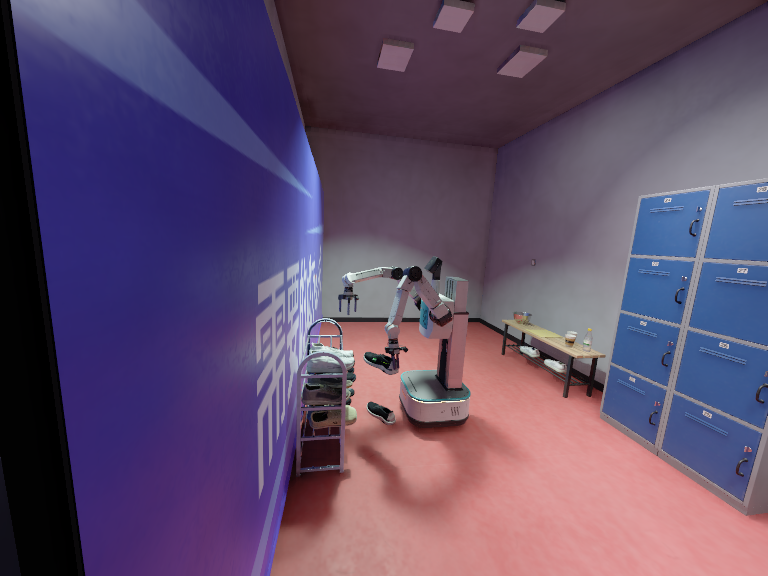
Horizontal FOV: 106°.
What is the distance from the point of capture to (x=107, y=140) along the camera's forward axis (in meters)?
0.298

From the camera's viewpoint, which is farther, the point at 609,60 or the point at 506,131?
the point at 506,131

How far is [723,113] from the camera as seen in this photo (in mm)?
2056

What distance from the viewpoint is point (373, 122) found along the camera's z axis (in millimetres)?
4079

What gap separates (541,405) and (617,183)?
7.314ft

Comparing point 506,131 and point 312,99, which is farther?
point 506,131

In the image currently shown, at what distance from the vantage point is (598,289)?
298.6 cm

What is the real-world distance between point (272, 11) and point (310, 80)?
3.594 ft

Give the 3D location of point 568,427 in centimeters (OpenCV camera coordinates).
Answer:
(145.2, 109.8, 230.0)

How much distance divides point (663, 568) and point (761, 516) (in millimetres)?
861

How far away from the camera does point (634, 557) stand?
1339 mm

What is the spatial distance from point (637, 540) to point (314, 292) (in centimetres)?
282.1

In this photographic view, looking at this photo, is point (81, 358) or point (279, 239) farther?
point (279, 239)

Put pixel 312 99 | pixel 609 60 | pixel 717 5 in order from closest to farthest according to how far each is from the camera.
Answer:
pixel 717 5, pixel 609 60, pixel 312 99

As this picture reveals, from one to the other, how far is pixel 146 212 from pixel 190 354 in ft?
0.777

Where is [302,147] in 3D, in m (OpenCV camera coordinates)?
(-0.505, -0.871, 1.811)

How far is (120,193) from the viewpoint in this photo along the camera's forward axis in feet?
1.043

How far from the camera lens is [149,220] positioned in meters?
0.368

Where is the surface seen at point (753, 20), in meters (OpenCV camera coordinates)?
(2.426, -1.756, 1.918)

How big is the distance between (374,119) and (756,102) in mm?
3464

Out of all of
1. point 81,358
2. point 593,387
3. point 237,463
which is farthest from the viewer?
point 593,387

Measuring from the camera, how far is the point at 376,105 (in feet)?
11.690

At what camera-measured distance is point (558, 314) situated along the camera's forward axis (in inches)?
137.90
